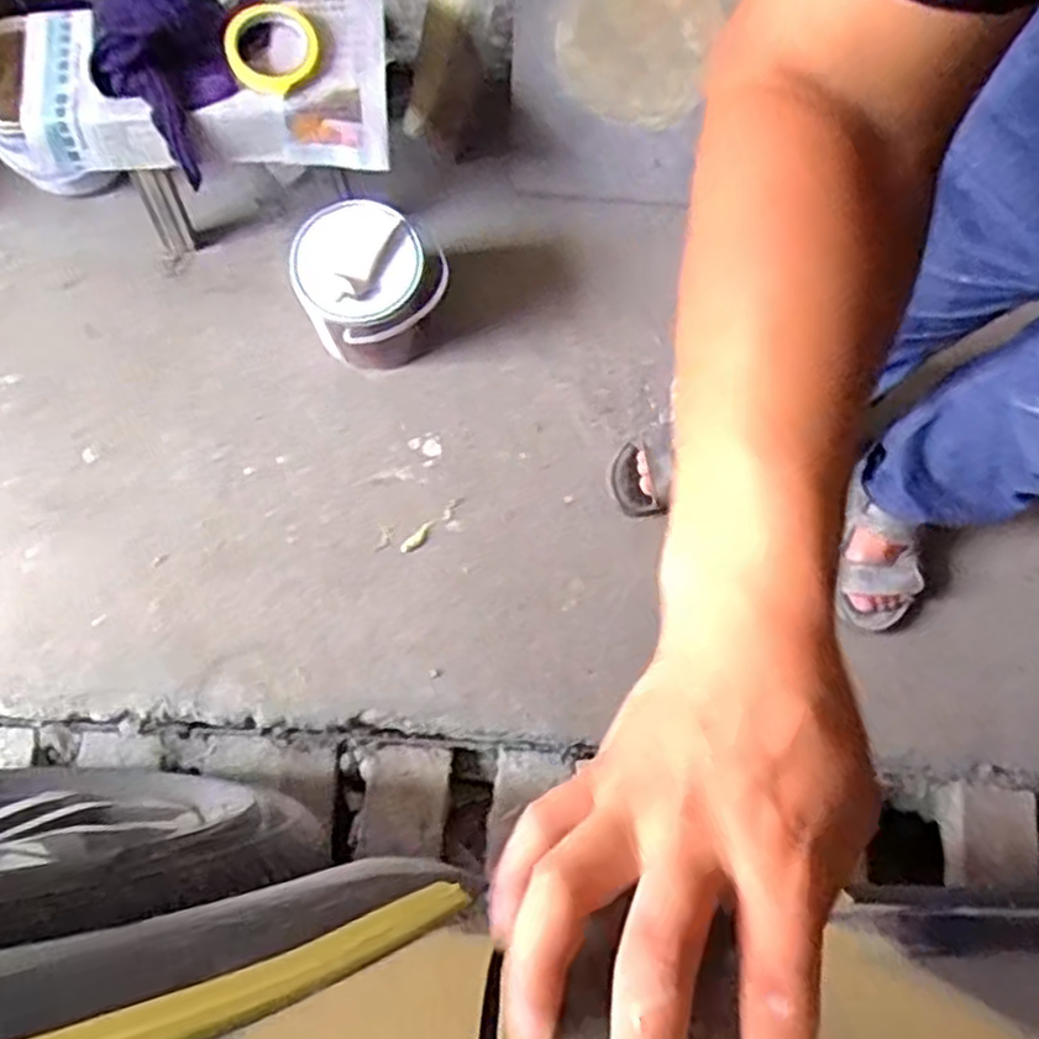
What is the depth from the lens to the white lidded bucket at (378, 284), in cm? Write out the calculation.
Edges: (368, 199), (368, 370)
Physical span across the view ≈ 21.3 cm
Apparent span = 370 - 199 = 171 px
Focal length ≈ 860 px
Distance = focal length × physical span / apparent span = 860 × 21.3 / 171 = 107.1 cm
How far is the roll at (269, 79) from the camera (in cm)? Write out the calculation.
Edges: (223, 49), (322, 49)
Physical span across the view ≈ 10.9 cm
Apparent span = 322 - 223 = 99 px
Distance = focal length × physical span / apparent span = 860 × 10.9 / 99 = 94.7 cm
